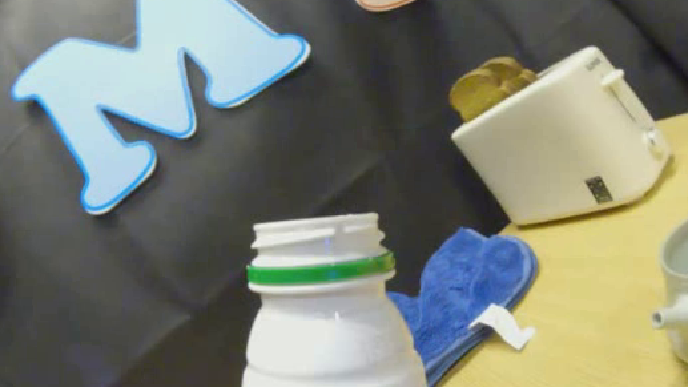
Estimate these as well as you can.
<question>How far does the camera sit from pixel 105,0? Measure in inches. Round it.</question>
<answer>19 inches</answer>
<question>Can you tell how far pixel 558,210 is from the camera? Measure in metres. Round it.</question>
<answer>0.43 metres</answer>
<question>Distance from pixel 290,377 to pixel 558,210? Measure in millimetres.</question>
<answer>430 millimetres</answer>
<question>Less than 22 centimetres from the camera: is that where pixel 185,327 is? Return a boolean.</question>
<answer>false</answer>
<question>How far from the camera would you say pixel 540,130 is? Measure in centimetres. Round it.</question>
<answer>39 centimetres</answer>
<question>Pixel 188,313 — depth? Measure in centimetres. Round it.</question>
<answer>45 centimetres</answer>
